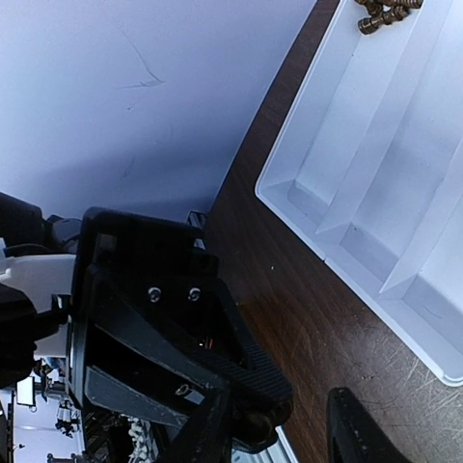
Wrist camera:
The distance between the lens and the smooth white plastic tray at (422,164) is 228 mm.
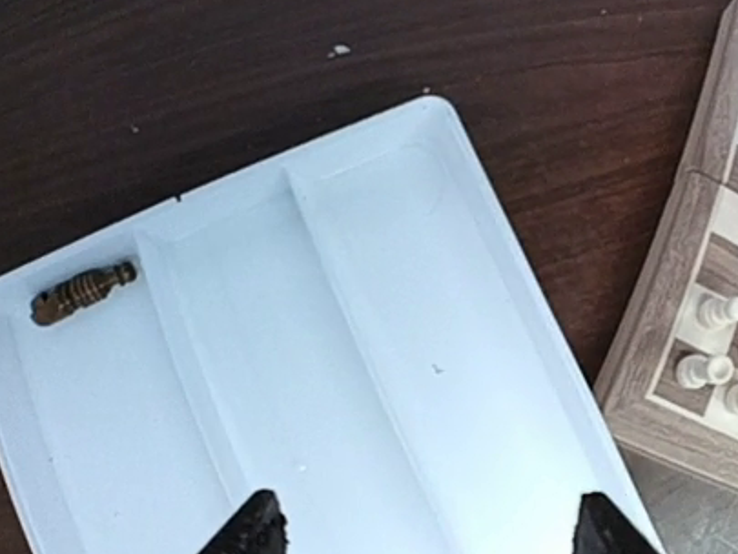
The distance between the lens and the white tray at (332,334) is 292 mm.
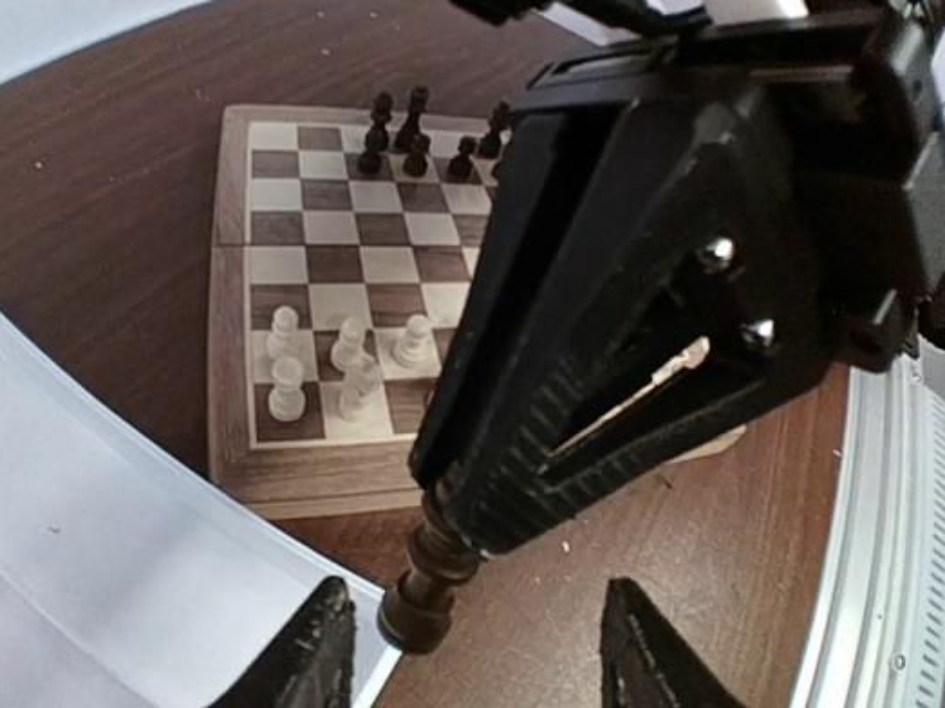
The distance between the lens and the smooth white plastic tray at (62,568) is 199 mm.
